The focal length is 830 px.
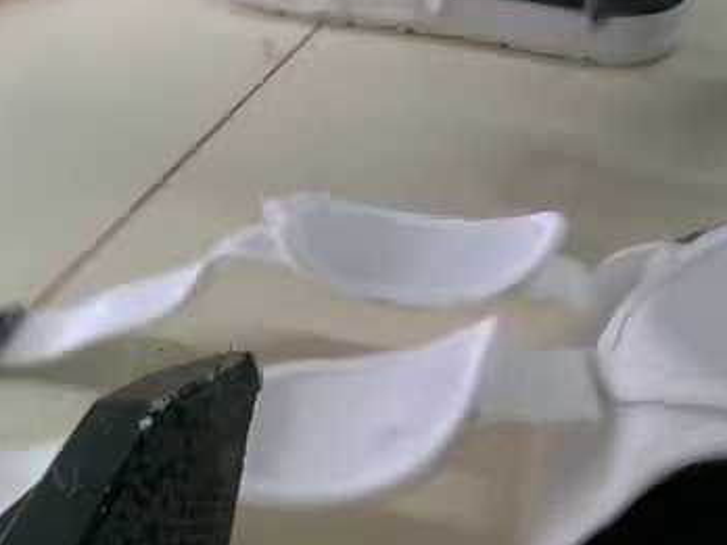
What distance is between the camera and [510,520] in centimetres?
17.1

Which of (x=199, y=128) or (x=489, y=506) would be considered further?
(x=199, y=128)

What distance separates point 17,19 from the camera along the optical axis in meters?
0.438

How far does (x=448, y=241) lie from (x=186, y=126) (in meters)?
0.165

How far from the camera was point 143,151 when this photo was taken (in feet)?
1.090

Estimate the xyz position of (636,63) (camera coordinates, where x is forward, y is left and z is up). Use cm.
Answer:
(37.6, -12.7, 9.8)

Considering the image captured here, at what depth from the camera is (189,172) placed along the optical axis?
0.319 meters

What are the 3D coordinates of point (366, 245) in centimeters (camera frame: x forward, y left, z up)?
(22.0, -0.1, 0.7)

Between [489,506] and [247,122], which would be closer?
[489,506]

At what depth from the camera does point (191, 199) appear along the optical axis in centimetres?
30.3

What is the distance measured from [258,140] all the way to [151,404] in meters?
0.266

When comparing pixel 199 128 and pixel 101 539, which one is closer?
pixel 101 539

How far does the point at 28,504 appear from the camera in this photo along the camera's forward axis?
0.067m

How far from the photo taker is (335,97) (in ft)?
1.175

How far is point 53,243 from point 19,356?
0.054 metres

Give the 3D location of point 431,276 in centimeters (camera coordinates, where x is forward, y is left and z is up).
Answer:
(21.1, -1.8, -0.1)

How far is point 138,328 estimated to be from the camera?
24.7 cm

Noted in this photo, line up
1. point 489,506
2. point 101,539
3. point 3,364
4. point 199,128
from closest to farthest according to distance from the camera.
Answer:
point 101,539, point 489,506, point 3,364, point 199,128

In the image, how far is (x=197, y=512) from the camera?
0.263 feet

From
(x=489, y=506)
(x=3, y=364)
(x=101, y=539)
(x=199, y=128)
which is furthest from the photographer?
(x=199, y=128)

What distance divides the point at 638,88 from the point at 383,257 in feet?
0.631

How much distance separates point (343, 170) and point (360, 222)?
90mm

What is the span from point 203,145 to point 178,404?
0.267 metres
